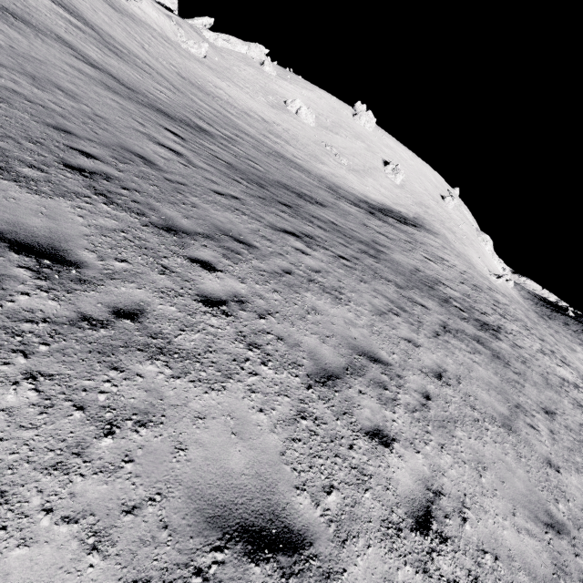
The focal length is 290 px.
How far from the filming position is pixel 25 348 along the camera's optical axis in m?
2.69

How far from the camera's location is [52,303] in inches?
125

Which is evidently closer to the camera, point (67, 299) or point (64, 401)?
point (64, 401)

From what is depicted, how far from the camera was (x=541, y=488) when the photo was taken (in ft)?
19.2

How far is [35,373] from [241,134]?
1150 inches

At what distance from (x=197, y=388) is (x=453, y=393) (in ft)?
20.6

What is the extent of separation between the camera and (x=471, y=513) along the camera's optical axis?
4.25 m

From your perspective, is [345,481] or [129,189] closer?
[345,481]

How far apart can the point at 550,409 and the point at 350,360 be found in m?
9.81

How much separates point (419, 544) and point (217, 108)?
39518 mm

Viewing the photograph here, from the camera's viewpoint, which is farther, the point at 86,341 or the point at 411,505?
the point at 411,505

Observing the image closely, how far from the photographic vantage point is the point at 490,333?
1400cm

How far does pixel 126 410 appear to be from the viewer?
2.74 m

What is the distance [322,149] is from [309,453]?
57683 millimetres

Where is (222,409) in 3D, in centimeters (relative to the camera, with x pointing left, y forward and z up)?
(78, 330, -133)

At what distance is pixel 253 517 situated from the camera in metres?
2.65

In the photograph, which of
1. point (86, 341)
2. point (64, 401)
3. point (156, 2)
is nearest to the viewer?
point (64, 401)

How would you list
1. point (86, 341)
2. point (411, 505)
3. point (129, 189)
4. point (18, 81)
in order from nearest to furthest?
point (86, 341)
point (411, 505)
point (129, 189)
point (18, 81)

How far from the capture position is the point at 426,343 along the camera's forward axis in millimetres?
8445

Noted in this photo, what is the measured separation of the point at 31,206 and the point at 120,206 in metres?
1.46

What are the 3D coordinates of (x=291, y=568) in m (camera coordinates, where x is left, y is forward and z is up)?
(0.00, 2.52, -2.39)

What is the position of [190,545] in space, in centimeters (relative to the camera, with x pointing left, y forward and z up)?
(78, 226, -197)

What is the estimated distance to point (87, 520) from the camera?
2.05 meters
